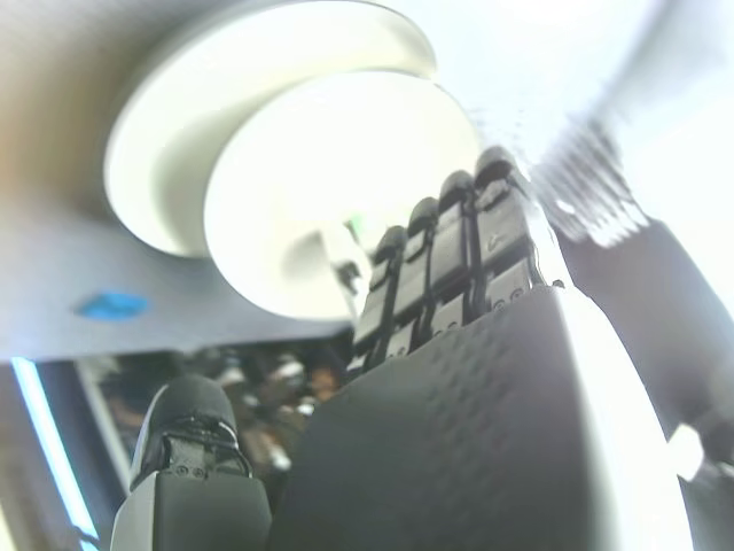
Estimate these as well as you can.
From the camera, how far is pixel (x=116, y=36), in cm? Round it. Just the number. 13
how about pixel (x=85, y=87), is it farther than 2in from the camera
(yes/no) Yes.
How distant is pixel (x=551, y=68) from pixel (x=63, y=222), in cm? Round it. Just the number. 38
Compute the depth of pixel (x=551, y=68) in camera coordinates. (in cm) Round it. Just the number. 33
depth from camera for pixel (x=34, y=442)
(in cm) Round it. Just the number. 45
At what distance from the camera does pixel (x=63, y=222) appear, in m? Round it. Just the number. 0.20
